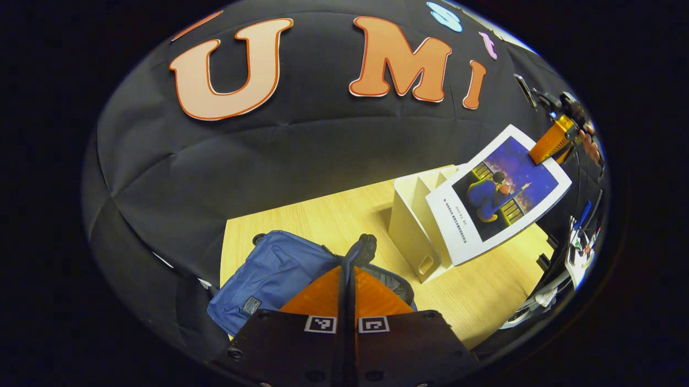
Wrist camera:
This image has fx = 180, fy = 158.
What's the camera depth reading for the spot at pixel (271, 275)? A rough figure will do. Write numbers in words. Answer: three hundred seven millimetres
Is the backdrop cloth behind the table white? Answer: No, it's black.
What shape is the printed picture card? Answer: The printed picture card is rectangular.
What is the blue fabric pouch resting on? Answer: The blue fabric pouch is resting on the light wooden table.
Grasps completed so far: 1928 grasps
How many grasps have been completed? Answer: 1928 grasps have been completed so far.
